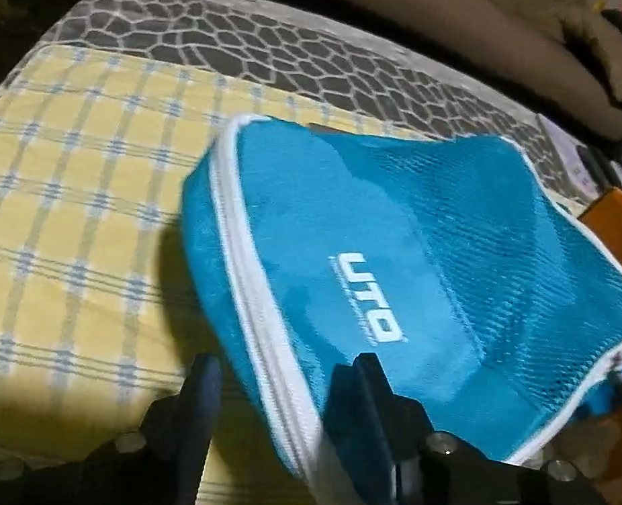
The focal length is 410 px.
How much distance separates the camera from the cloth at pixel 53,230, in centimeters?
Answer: 17.9
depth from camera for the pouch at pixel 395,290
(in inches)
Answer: 5.9
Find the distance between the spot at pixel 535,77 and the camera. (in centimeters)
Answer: 100.0
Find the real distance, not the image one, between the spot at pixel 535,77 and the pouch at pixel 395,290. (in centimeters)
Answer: 117.5
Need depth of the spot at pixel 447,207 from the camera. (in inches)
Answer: 7.0
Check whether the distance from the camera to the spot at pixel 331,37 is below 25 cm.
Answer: No.
